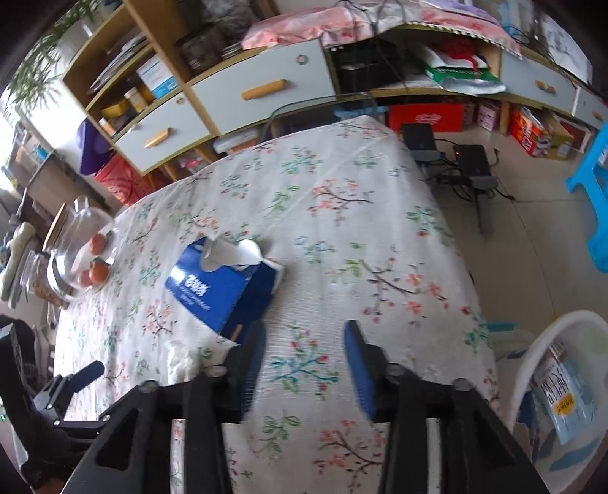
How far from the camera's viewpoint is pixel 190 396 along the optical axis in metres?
0.061

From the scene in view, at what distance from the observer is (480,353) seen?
0.115 meters

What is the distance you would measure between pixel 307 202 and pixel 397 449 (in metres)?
0.197

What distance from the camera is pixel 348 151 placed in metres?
0.223

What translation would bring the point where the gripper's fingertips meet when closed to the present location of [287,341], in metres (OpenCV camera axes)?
(-0.014, 0.015, 0.029)

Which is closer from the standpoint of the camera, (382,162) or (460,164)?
(382,162)

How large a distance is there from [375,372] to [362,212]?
139 mm

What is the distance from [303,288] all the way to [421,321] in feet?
0.286

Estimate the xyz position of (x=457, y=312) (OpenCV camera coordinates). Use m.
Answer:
(0.102, 0.030, 0.131)

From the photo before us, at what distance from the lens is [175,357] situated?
0.512 feet

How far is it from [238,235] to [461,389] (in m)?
0.208

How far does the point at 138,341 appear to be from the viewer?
0.201 m

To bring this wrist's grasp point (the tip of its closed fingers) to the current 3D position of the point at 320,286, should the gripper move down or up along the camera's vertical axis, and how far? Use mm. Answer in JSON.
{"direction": "up", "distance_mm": 23}

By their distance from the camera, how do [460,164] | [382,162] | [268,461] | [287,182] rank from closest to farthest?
1. [268,461]
2. [382,162]
3. [287,182]
4. [460,164]

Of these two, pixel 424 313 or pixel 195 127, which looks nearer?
pixel 424 313

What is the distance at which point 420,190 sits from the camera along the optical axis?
181 millimetres

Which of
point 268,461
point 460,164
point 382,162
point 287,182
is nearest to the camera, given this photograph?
point 268,461

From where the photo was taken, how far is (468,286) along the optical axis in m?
0.139

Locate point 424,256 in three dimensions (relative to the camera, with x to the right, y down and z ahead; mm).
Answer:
(86, -8, 154)

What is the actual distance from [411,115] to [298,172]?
0.653 metres

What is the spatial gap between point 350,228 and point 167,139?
2.494ft

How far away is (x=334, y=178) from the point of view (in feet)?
0.692

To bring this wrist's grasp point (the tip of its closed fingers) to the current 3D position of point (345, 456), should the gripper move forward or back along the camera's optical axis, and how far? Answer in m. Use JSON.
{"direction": "back", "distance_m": 0.018}

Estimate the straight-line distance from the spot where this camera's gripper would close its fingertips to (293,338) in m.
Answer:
0.033

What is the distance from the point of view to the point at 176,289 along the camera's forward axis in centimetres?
18.2

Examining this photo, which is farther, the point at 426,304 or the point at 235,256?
the point at 235,256

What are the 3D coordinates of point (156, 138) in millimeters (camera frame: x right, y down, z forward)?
(-491, -426, 573)
